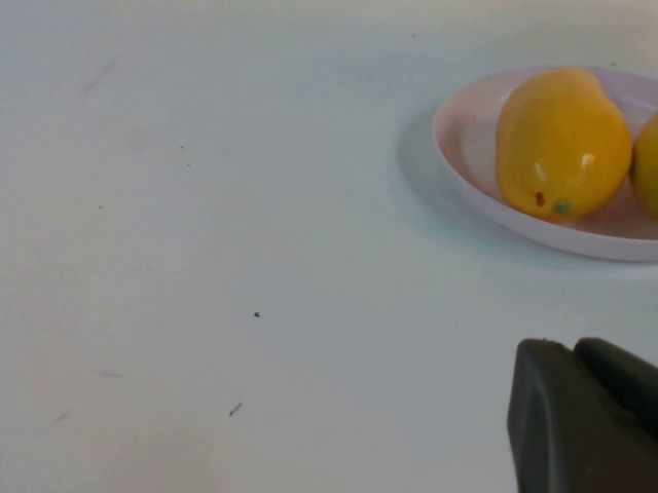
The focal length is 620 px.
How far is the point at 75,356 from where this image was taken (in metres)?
0.269

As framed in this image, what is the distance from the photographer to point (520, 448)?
10.6 cm

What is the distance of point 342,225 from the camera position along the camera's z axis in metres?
0.334

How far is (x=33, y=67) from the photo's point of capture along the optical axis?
480mm

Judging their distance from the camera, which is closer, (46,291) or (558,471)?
(558,471)

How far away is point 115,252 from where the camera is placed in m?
0.320

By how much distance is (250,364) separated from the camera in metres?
0.265

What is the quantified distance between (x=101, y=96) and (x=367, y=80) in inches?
7.54

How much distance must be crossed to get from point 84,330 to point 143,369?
0.126 feet

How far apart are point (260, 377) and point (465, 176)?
0.178 metres

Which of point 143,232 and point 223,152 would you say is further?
point 223,152

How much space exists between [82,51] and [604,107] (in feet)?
1.288

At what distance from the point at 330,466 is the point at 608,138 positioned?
0.199 meters

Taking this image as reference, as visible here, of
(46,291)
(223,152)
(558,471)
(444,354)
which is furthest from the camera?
(223,152)

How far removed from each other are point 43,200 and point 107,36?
9.00 inches

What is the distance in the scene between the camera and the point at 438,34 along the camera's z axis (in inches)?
20.37

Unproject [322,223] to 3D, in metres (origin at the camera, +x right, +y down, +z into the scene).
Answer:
(-0.001, -0.017, 0.335)

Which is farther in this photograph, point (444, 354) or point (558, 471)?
point (444, 354)

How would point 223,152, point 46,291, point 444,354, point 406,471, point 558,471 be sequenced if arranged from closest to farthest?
point 558,471 < point 406,471 < point 444,354 < point 46,291 < point 223,152

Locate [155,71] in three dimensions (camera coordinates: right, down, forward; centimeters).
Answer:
(-12.8, -13.9, 47.3)

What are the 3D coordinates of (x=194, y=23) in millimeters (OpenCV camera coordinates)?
(-113, -201, 542)

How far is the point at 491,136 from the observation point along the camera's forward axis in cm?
39.6

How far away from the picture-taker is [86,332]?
280 mm
